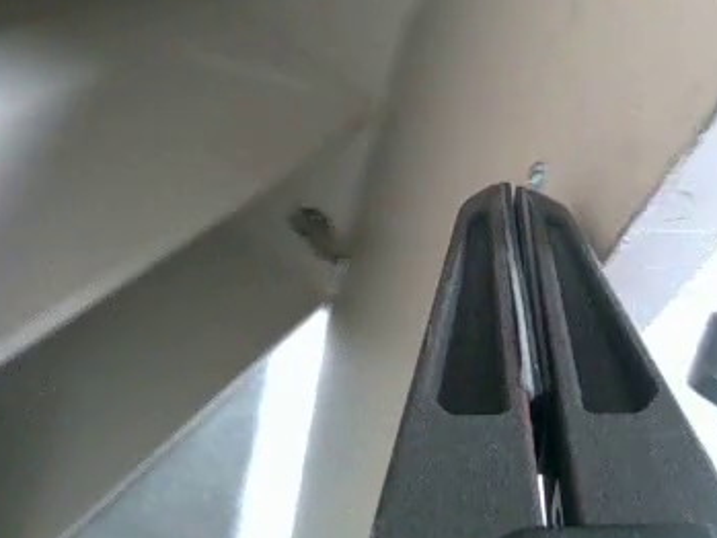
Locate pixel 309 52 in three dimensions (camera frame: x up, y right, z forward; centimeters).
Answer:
(17.4, -3.8, 53.9)

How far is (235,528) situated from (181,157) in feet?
1.36

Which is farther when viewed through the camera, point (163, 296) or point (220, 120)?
point (163, 296)

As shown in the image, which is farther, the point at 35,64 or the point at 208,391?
the point at 208,391

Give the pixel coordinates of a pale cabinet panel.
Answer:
(631, 52)

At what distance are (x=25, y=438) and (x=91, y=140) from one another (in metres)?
0.28

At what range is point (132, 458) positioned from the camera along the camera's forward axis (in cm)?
60.8

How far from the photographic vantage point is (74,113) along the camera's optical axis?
456 mm

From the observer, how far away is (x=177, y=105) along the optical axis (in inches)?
19.02

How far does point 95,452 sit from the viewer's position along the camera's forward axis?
23.74 inches

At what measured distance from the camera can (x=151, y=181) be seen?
441 millimetres

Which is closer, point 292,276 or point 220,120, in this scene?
point 220,120

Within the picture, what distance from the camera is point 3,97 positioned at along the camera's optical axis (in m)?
0.45

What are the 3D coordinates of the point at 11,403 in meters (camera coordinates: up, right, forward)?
(-0.111, -0.283, 0.601)

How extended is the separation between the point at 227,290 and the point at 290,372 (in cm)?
13.0

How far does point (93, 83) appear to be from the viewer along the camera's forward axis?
475 mm

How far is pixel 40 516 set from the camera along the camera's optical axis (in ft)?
1.86
